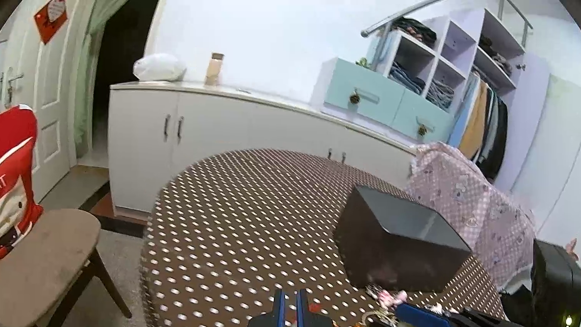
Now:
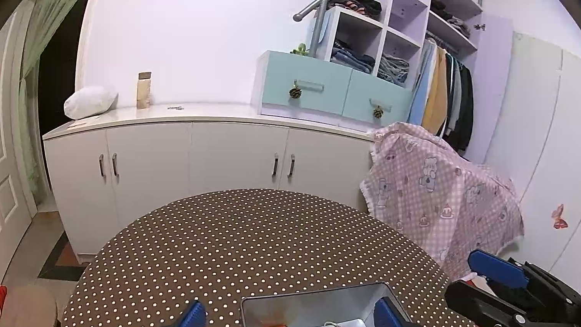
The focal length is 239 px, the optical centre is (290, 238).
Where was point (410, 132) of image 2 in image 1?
[448, 152]
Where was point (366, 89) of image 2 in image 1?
[415, 108]
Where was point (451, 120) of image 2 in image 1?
[485, 149]
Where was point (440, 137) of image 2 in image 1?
[473, 162]
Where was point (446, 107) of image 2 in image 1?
[482, 136]
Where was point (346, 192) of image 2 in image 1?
hidden
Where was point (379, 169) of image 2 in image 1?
[416, 180]
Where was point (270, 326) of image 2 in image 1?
hidden
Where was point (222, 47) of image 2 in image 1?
[292, 47]
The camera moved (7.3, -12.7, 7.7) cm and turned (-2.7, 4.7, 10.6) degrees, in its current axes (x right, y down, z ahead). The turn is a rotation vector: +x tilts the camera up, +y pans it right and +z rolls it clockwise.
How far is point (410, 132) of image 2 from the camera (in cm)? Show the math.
Same point in image 1: (448, 152)
Lens distortion: too large to triangulate
Estimated depth ~ 92.1 cm
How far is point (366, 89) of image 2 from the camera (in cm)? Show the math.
Same point in image 1: (415, 108)
Lens distortion: too large to triangulate
Estimated depth ~ 89.1 cm
